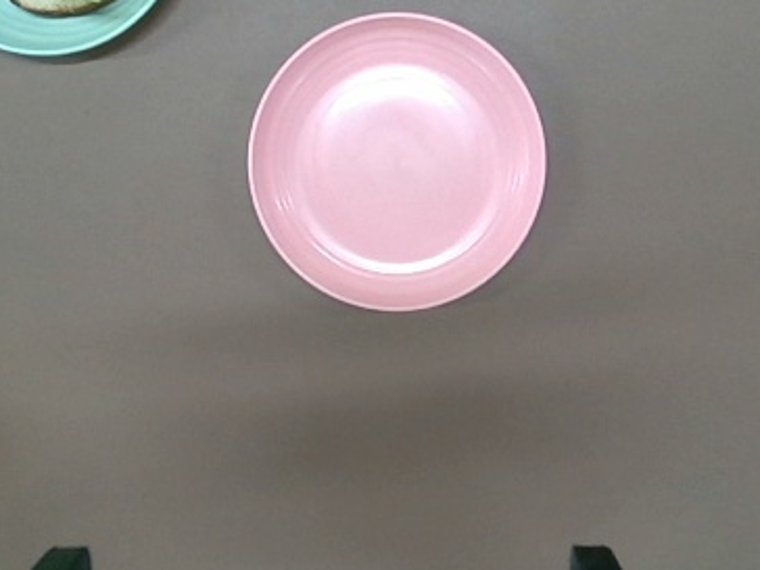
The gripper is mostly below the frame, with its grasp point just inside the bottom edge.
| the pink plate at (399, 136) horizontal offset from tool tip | Right: 2.0 centimetres. |
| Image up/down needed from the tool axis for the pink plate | Up. |
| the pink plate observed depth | 55.7 centimetres. |
